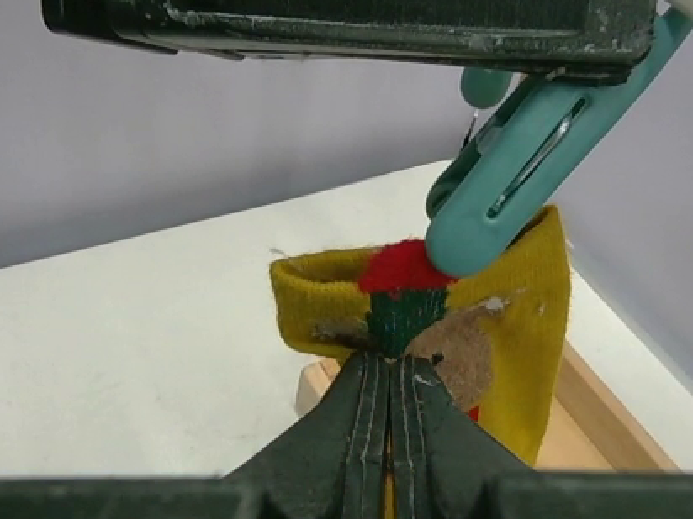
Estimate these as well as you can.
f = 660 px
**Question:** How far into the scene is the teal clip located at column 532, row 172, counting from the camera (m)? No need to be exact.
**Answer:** About 0.12m from the camera.

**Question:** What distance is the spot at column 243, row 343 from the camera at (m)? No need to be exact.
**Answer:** Around 0.61m.

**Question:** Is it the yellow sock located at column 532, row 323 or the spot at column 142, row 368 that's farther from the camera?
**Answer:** The spot at column 142, row 368.

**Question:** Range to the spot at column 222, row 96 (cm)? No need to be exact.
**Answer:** It's about 65cm away.

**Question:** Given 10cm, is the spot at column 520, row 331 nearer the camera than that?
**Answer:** No

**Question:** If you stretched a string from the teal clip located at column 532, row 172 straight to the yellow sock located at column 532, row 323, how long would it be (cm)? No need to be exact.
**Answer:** 4cm or so.

